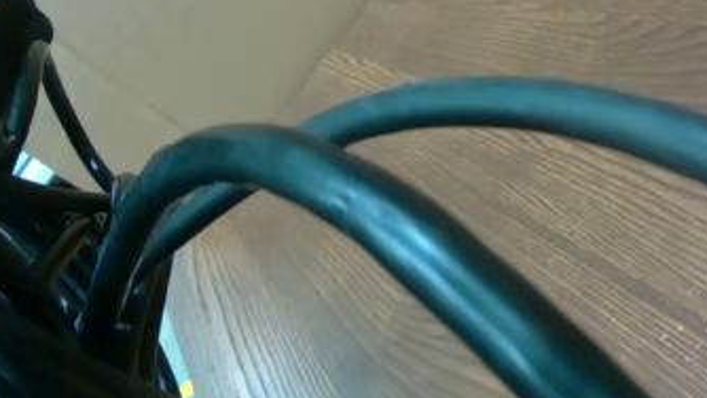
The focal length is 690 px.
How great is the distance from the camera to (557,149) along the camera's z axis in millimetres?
558

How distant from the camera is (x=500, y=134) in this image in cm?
62.0

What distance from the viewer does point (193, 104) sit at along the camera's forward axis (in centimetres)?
96.6

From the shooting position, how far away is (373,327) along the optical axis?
603 mm

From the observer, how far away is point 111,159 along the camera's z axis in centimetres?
94.4

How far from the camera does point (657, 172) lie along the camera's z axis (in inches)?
18.79

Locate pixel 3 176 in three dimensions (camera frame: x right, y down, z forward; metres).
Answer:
(-0.065, -0.004, 0.125)

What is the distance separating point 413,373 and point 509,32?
14.11 inches

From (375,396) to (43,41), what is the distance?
438 millimetres

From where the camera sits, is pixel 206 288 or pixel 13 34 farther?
pixel 206 288

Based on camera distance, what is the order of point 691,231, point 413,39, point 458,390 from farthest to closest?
point 413,39 → point 458,390 → point 691,231

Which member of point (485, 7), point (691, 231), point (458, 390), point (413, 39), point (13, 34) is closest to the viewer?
point (13, 34)

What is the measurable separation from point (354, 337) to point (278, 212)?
0.872 feet

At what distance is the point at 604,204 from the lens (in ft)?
1.623

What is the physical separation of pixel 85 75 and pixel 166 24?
12.6cm

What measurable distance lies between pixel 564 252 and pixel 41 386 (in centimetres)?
45.4

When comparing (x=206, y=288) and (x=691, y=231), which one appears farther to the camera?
(x=206, y=288)

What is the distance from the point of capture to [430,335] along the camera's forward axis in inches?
21.60

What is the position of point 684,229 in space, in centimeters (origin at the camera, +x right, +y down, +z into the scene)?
(20.9, 1.9, 43.8)

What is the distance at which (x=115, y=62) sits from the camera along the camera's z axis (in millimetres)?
904

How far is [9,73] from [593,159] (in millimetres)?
445

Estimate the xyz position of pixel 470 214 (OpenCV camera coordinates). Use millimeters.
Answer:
(100, 13, 591)

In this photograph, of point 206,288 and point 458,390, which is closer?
point 458,390
